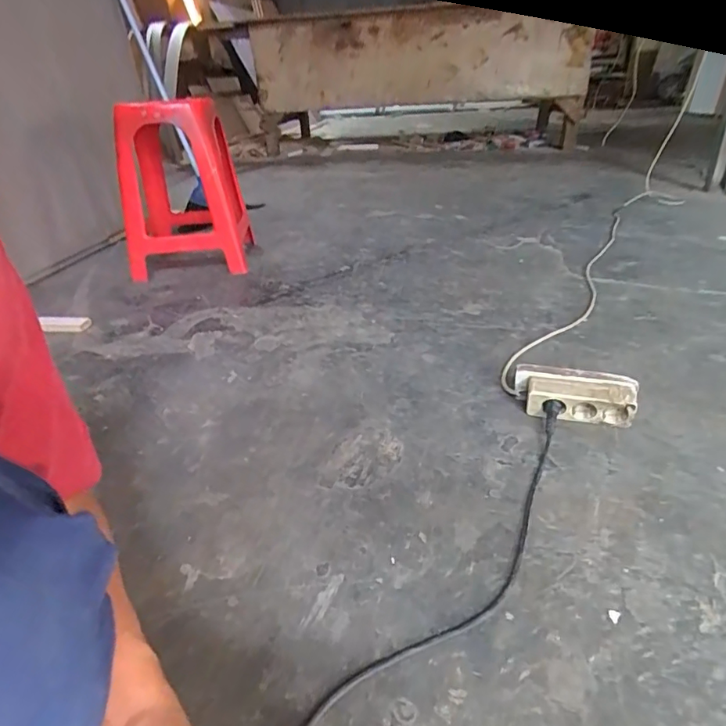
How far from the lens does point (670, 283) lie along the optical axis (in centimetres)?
125.6

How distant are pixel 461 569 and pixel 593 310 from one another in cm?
75.7

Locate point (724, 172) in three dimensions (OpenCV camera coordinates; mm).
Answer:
(1485, -783, 2022)

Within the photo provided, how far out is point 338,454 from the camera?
29.93 inches

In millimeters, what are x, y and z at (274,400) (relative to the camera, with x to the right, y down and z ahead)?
(-158, 67, 880)

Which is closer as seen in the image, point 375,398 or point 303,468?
point 303,468

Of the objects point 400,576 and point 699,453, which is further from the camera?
point 699,453

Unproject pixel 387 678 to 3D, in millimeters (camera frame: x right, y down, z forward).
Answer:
(24, 308, 480)

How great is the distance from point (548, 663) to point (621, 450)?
351mm

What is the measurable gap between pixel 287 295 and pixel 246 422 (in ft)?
1.767

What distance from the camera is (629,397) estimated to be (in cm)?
73.8

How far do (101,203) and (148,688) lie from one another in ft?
5.230

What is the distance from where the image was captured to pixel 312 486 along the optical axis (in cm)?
70.1

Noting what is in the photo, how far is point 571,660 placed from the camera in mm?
485

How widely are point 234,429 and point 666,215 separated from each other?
158.5 cm

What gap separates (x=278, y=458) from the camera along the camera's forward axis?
75.3 cm

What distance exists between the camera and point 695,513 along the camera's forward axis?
613 millimetres

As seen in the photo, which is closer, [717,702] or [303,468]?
[717,702]

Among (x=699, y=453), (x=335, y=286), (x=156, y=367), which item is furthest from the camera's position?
(x=335, y=286)

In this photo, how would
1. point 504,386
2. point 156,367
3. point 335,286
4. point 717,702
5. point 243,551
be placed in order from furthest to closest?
1. point 335,286
2. point 156,367
3. point 504,386
4. point 243,551
5. point 717,702

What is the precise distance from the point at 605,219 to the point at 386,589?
66.29 inches

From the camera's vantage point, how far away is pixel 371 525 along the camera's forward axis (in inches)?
25.10

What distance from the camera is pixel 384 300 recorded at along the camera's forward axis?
3.971ft
